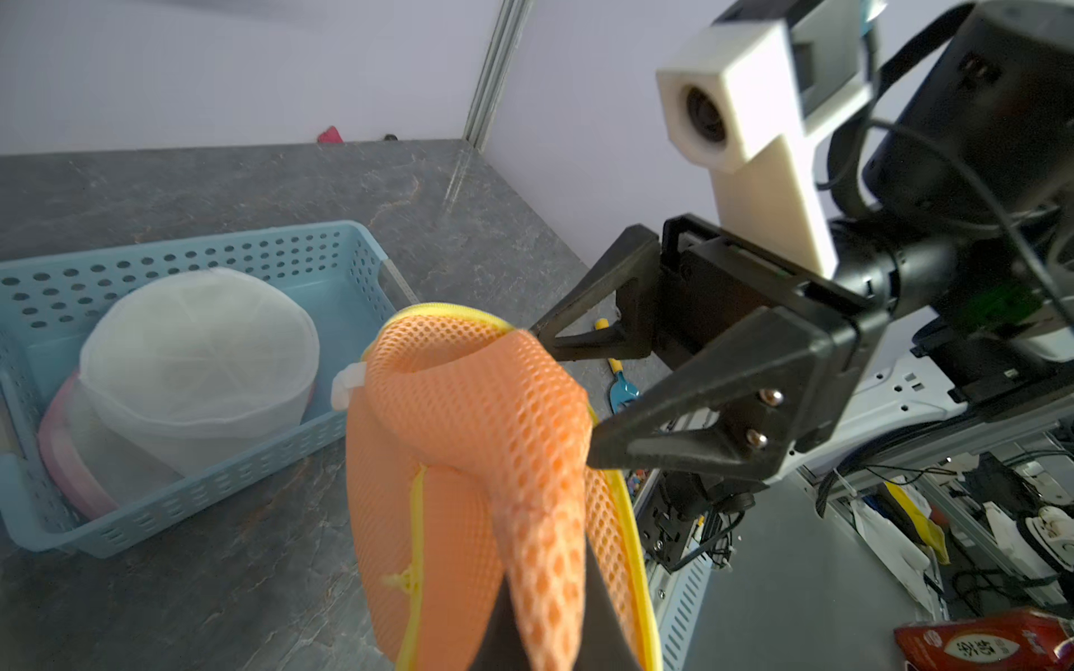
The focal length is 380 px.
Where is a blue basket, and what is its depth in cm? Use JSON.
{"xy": [326, 264], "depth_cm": 46.8}
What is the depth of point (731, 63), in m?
0.09
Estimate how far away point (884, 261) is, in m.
0.15
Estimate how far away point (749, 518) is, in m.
0.60
